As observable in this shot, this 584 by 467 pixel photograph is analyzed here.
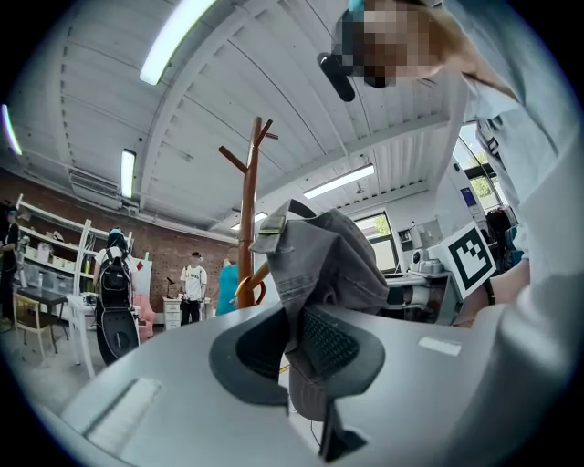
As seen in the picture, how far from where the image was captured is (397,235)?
96.06 inches

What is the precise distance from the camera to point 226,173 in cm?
206.6

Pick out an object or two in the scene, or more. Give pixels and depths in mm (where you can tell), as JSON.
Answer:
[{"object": "cap", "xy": [318, 264]}, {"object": "coat rack", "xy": [248, 219], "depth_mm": 276}]

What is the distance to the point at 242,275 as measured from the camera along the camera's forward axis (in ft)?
0.770

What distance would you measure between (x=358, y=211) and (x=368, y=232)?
1.947 ft

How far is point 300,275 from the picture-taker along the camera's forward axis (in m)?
0.098

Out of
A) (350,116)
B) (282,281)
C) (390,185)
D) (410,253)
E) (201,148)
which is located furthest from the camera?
(390,185)

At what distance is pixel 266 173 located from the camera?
7.234 ft

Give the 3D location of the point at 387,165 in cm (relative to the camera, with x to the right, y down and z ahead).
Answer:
(173.7, -124.6, 208.8)

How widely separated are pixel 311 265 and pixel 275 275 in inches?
1.09

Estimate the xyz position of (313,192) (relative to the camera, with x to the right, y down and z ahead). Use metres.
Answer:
(0.335, -0.652, 2.153)

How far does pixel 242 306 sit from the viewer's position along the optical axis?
0.701 ft

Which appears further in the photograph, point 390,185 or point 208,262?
point 208,262

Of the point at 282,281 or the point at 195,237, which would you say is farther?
the point at 195,237

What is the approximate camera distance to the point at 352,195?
300.4 centimetres

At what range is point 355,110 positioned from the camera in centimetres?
123.5

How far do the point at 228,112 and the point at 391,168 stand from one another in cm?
276.6

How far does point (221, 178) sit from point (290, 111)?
1.563 m
